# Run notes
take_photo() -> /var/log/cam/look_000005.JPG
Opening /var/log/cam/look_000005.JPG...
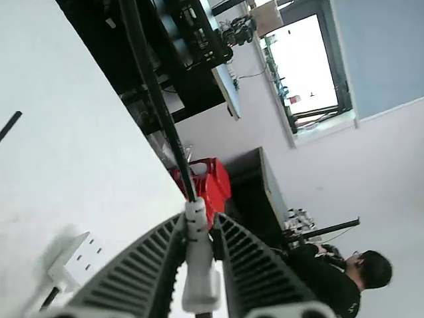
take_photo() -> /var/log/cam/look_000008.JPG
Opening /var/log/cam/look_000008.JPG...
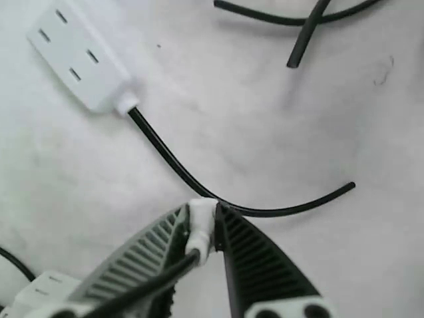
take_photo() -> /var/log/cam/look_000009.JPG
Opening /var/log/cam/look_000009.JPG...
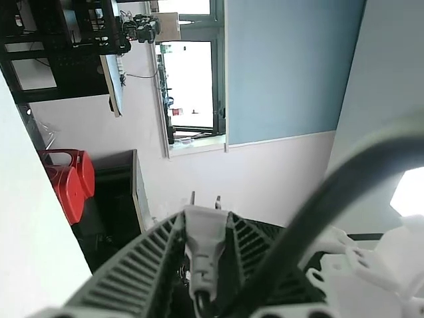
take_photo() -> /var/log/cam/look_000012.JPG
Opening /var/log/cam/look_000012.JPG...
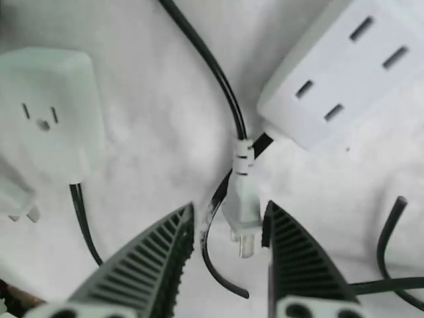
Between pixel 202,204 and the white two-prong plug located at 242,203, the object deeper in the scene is pixel 202,204.
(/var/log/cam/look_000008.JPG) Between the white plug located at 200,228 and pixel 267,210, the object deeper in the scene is pixel 267,210.
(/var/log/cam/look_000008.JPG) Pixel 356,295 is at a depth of 16.2cm.
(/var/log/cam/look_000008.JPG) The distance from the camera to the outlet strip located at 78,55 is 16.2cm.
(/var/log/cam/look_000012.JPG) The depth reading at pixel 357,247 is 16.9cm.
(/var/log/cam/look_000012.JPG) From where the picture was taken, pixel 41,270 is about 22.4cm away.
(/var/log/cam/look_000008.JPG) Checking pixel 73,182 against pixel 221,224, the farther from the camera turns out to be pixel 73,182.
